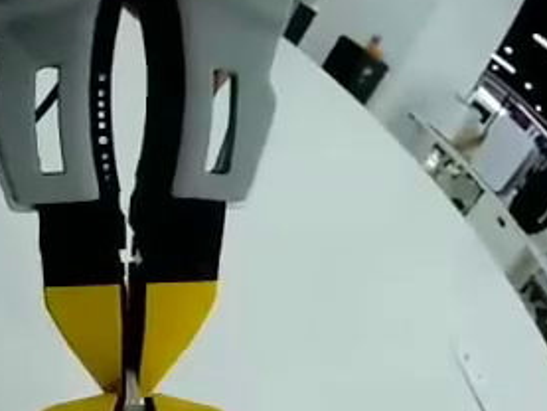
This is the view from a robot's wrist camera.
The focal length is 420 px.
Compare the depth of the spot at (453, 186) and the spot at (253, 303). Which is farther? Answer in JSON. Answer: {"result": "spot at (453, 186)"}
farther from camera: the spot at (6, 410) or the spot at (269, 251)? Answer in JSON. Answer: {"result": "spot at (269, 251)"}
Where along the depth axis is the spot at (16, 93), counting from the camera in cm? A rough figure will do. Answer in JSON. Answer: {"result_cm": 9}
